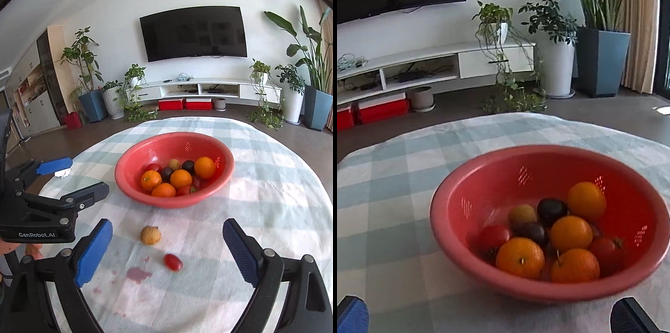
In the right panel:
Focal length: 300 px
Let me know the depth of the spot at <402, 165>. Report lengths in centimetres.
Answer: 40.3 centimetres.
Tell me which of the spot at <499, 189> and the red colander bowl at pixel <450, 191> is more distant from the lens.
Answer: The spot at <499, 189>.
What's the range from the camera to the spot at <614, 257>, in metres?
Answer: 0.213 metres.
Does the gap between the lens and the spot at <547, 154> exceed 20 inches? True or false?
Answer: False.
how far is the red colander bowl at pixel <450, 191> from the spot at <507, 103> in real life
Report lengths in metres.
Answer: 1.742 metres.
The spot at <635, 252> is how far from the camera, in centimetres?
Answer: 21.4 centimetres.
